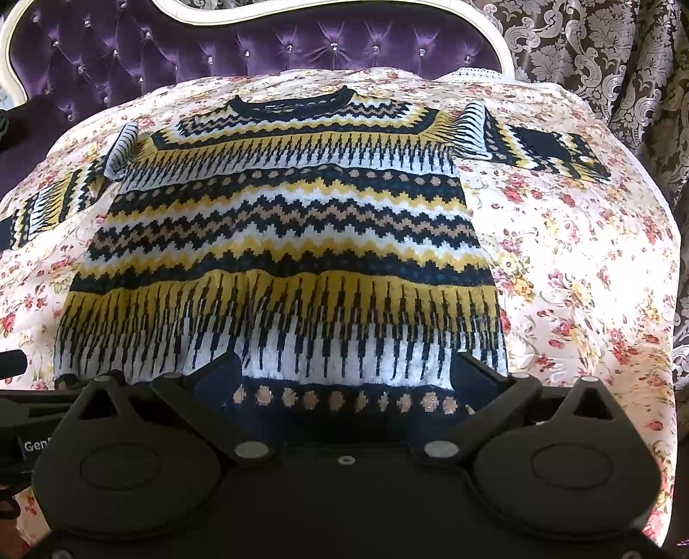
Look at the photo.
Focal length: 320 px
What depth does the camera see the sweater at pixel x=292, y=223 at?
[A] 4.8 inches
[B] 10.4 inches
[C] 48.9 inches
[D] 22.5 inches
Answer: B
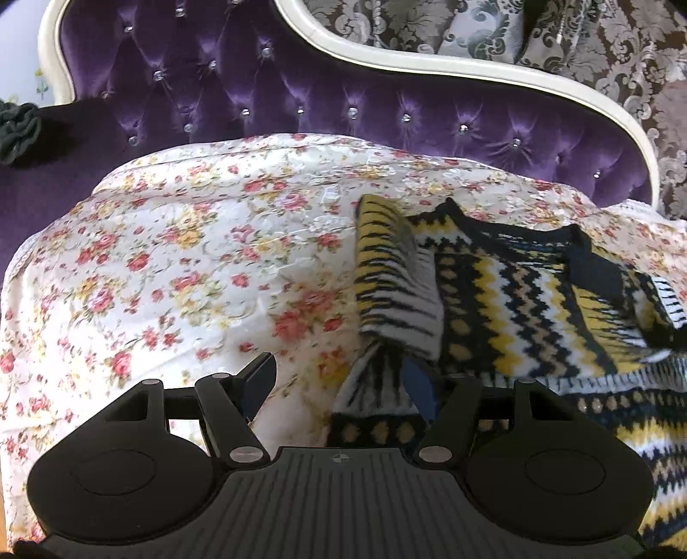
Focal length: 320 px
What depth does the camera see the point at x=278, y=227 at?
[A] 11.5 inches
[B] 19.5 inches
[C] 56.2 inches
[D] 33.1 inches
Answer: A
